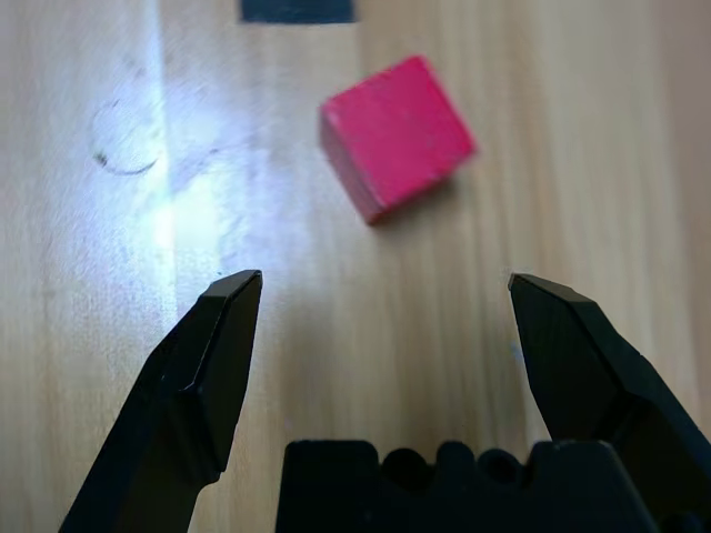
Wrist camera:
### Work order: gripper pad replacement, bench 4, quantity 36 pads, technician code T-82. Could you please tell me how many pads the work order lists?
36 pads

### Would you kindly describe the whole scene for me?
A pinkish-red block rests on a light wooden surface, with the two black fingers of an open gripper reaching in from the bottom of the view. A bright reflection shines on the left side of the wood, and part of a dark, flat patch is visible at the top edge.

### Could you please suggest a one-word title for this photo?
Cube

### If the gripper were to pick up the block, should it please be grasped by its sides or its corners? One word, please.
Sides

### How far away from the viewer does point 438,384 sit in inches?
7.0 inches

### If you measured from the camera, would point 121,307 or the red block @ 396,134 be closer?
the red block @ 396,134

